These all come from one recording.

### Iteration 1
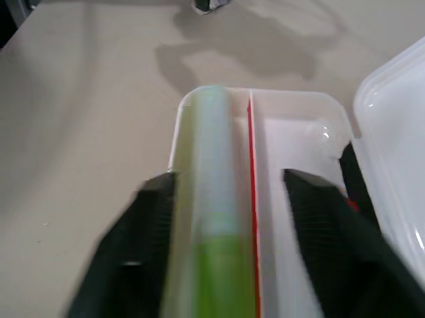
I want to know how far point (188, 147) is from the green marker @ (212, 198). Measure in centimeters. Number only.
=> 3.5

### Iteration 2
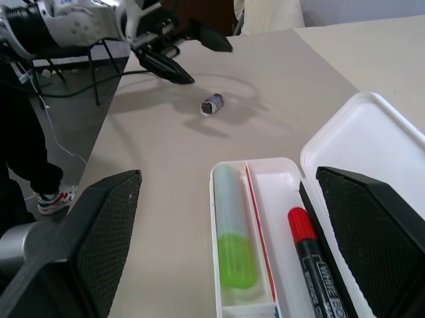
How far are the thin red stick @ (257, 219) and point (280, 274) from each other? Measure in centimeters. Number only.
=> 4.7
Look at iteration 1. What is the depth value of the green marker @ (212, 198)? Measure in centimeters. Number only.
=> 11.4
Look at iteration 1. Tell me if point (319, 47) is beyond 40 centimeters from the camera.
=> No.
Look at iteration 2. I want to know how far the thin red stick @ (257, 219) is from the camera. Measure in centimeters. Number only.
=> 22.9
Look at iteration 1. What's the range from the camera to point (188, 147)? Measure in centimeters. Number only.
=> 13.8
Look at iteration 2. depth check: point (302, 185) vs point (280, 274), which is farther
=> point (302, 185)
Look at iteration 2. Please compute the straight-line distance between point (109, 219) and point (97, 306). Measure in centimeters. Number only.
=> 2.1
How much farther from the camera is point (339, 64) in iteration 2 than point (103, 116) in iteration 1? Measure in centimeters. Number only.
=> 29.6
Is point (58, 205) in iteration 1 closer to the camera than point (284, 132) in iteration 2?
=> Yes.
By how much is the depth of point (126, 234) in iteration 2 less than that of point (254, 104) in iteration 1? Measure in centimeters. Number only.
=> 8.1
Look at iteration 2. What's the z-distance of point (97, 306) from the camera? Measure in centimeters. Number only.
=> 6.3
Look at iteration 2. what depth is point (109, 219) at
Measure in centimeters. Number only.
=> 7.1
